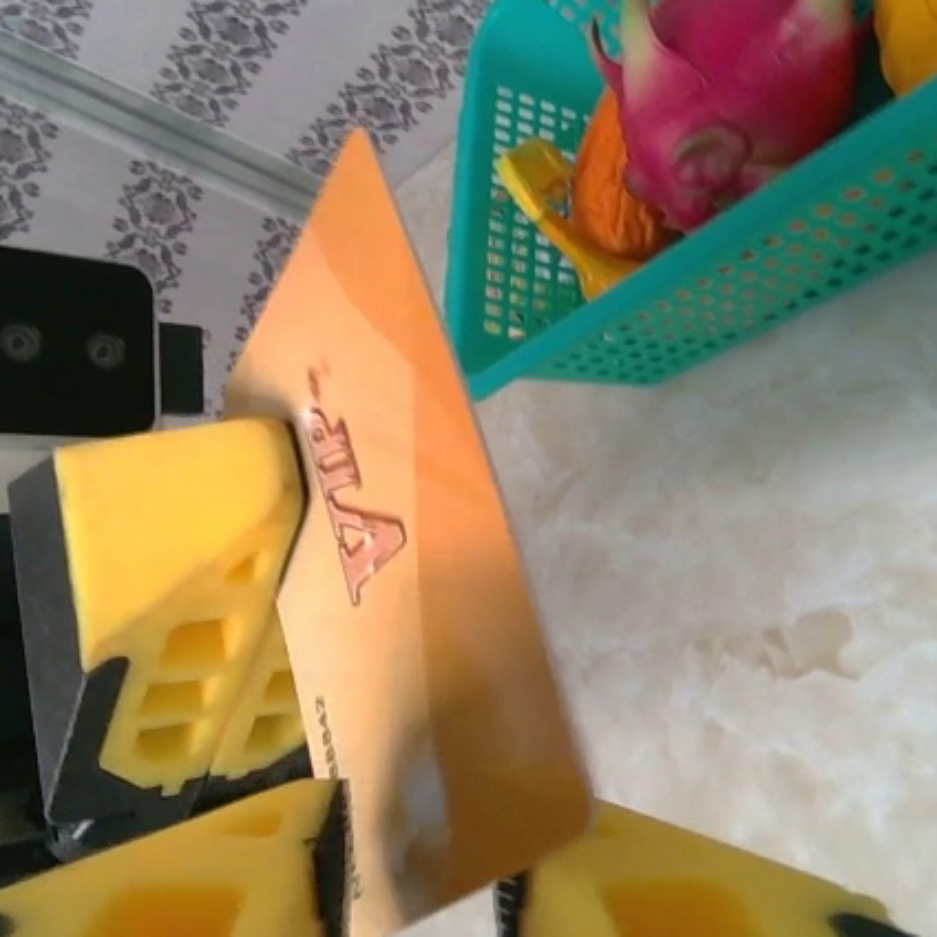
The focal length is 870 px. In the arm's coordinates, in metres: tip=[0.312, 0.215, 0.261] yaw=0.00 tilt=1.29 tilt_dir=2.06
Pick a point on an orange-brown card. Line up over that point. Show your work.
Orange-brown card: pixel (429, 692)
Where the gripper would land: (423, 821)
Error right in the image ≈ 0.012 m
Error up in the image ≈ 0.009 m
Image right, in the arm's axes = (cos(yaw), sin(yaw)) = (cos(0.00), sin(0.00)) = (1.000, 0.000)
Image up, in the arm's axes = (-sin(yaw), cos(yaw)) = (0.000, 1.000)
Move = error right × image right + error up × image up = 0.012 × (1.000, 0.000) + 0.009 × (0.000, 1.000) = (0.012, 0.009) m
Goal = tip + move = (0.312, 0.215) + (0.012, 0.009) = (0.324, 0.224) m
Distance to move = √(0.012² + 0.009²) = 0.015 m
Already lined up (within 0.02 m)? 0.015 < 0.02, so yes
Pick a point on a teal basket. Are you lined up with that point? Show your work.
Teal basket: pixel (931, 164)
Where the gripper would land: (423, 821)
Error right in the image ≈ 0.018 m
Error up in the image ≈ 0.215 m
Image right, in the arm's axes = (cos(yaw), sin(yaw)) = (cos(0.00), sin(0.00)) = (1.000, 0.000)
Image up, in the arm's axes = (-sin(yaw), cos(yaw)) = (0.000, 1.000)
Move = error right × image right + error up × image up = 0.018 × (1.000, 0.000) + 0.215 × (0.000, 1.000) = (0.018, 0.215) m
Goal = tip + move = (0.312, 0.215) + (0.018, 0.215) = (0.330, 0.430) m
Distance to move = √(0.018² + 0.215²) = 0.216 m
Lined up (within 0.02 m)? 0.216 ≥ 0.02, so no
